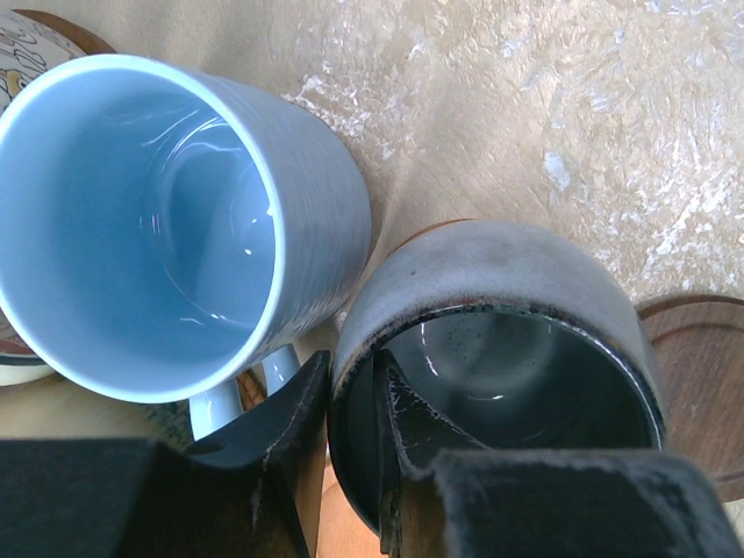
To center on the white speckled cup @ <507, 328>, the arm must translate right.
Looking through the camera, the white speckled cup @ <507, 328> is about 0.184 m away.
